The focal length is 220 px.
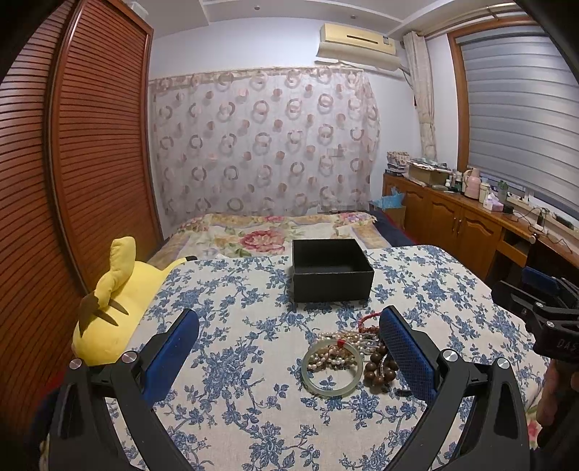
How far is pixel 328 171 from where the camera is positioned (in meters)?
2.15

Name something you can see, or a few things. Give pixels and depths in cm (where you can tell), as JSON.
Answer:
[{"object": "red cord bracelet", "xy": [367, 321]}, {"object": "pale green bangle", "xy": [332, 368]}, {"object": "yellow plush", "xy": [116, 312], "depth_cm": 42.8}, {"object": "open black box", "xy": [331, 270]}]

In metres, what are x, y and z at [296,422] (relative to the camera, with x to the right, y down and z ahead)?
(0.008, 0.180, 0.176)

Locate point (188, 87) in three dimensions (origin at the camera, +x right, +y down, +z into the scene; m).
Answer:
(-0.979, -1.553, 1.593)

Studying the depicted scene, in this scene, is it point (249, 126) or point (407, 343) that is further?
point (249, 126)

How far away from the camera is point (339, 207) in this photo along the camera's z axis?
2.32 meters

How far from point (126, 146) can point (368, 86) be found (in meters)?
2.24

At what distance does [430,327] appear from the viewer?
279 millimetres

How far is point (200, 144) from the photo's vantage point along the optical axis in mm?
1875

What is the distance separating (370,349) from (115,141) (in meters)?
1.20

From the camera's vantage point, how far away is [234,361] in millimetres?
251

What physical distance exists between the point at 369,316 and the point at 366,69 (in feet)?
8.27

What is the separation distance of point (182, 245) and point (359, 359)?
3.643ft

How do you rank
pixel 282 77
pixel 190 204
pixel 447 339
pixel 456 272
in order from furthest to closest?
pixel 190 204 → pixel 282 77 → pixel 456 272 → pixel 447 339

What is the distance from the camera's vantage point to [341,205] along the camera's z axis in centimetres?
230.9

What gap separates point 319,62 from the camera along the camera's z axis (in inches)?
65.04

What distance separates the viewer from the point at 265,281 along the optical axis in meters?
0.42

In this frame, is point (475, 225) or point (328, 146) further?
point (328, 146)
